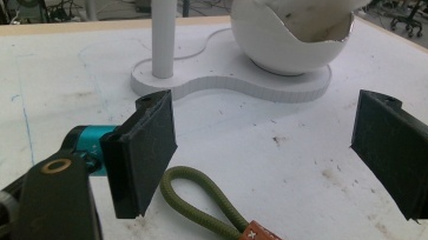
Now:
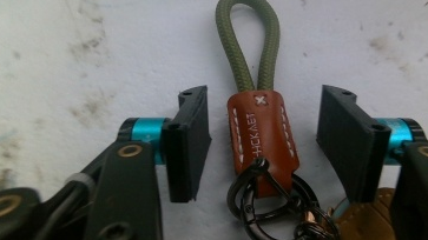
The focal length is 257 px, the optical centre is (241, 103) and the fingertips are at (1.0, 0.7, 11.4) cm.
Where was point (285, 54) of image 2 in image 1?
[272, 181]
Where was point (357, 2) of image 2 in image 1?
[310, 145]
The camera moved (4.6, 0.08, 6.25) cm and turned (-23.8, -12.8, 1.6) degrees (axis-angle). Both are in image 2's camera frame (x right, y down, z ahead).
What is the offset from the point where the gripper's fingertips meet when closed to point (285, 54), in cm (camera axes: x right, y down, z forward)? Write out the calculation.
In image 1: (272, 181)
Lens distortion: small
Without the rotation = (272, 181) rotated by (23.8, 12.8, -1.6) degrees = (332, 71)
Disparity in x = 332 - 285 = 47 px
Pixels from centre = 332 - 241 = 91 px
Depth = (focal length * move right - pixels from centre * move ahead) / disparity = (257 * 4.6 - 91 * 6.25) / 47 = (1182.2 - 568.75) / 47 = 613.45 / 47 = 13.1 cm
Right of the camera = (x - centre x) * depth / focal length = (285 - 241) * 13.1 / 257 = 2.2 cm
Down from the camera = (y - centre y) * depth / focal length = (54 - 103) * 13.1 / 257 = -2.5 cm
From the fingertips = (right, down, depth) - fingertips = (2.2, -2.5, 13.1) - (1.0, 0.7, 11.4) = (1.2, -3.2, 1.7) cm
Would closing now pinch that exact spot? no
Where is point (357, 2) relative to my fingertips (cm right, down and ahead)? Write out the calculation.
In image 1: (310, 145)
Lens distortion: small
Without the rotation = (310, 145) rotated by (23.8, 12.8, -1.6) degrees = (380, 32)
Disparity in y = 32 - 2 = 30 px
Pixels from centre = 32 - 103 = -71 px
Depth = (focal length * move down - pixels from centre * move ahead) / disparity = (257 * 0.08 - (-71) * 6.25) / 30 = (20.56 - (-443.75)) / 30 = 464.31 / 30 = 15.5 cm
Right of the camera: about 7.1 cm
Down from the camera: about -6.2 cm
From the fingertips = (right, down, depth) - fingertips = (7.1, -6.2, 15.5) - (1.0, 0.7, 11.4) = (6.1, -6.9, 4.1) cm
Would closing now pinch that exact spot? no
